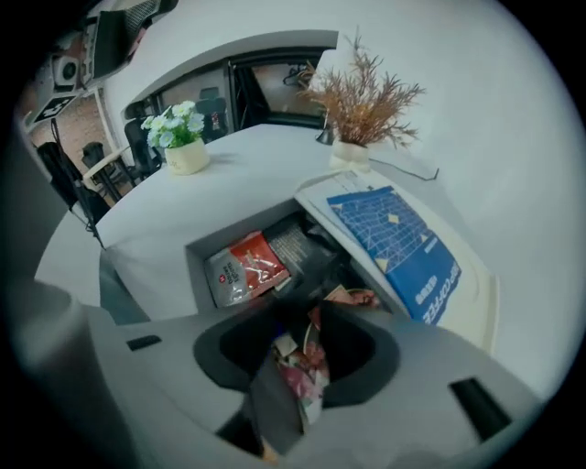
Input: How far from the camera would you say the point at x=413, y=279 is (cm)?
Output: 7.6 centimetres.
Input: Relative to the camera, is the red-and-white packet nearer than the point at x=184, y=175? (Y/N)
Output: Y.
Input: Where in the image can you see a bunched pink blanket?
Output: Not in frame.
Input: The point at x=292, y=168 from the point at x=174, y=285, distance (cm)?
Output: 34.0 centimetres.
